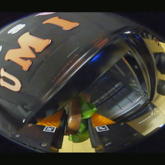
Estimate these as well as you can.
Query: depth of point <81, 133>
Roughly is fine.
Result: Close to 9 cm.
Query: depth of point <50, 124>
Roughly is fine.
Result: Close to 8 cm.
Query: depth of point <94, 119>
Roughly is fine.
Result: Close to 10 cm.
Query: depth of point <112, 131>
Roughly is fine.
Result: Close to 6 cm.
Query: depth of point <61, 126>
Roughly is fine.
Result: Close to 8 cm.
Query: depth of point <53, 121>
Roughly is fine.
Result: Close to 9 cm.
